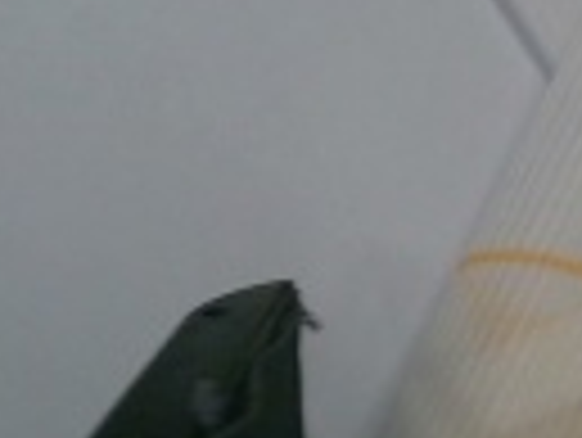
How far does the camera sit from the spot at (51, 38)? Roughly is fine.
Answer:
About 16 cm.
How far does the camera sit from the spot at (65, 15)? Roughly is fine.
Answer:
About 16 cm.
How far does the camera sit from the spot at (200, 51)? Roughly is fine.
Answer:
About 15 cm.
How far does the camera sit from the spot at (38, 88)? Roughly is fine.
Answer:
About 16 cm.
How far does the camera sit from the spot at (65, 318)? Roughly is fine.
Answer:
About 14 cm.
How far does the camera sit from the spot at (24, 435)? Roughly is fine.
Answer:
About 13 cm.
